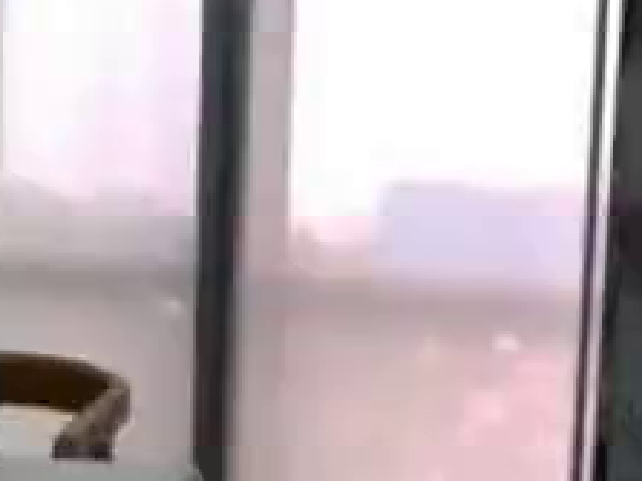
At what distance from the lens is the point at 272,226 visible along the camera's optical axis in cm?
185.1

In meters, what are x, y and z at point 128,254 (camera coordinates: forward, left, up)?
(1.948, 0.350, -0.033)

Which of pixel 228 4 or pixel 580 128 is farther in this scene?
pixel 228 4

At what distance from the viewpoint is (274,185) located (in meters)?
1.85

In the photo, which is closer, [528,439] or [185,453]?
[528,439]

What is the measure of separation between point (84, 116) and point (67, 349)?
17.44 inches

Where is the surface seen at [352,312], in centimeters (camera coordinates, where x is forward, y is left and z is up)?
(179.7, -6.2, -13.4)

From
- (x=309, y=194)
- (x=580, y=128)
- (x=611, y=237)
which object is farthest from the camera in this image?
(x=309, y=194)

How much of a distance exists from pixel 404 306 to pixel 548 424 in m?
0.34

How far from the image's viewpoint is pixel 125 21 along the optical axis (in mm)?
1963

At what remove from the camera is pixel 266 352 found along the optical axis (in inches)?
72.78

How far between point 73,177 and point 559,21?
96.1 centimetres

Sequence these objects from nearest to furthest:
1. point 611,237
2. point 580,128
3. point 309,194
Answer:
point 611,237
point 580,128
point 309,194

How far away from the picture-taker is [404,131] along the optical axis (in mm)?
1771

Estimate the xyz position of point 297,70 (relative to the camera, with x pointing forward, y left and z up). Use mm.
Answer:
(1840, 32, 307)

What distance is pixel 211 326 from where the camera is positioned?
6.110ft

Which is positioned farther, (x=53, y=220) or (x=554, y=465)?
(x=53, y=220)

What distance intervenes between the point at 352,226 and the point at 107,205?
1.569 feet

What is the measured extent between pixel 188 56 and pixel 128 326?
52.2 centimetres

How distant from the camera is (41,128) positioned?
6.569 ft

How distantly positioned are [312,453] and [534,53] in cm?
84.2

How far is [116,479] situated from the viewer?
81.6 cm

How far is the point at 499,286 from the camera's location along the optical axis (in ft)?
5.59
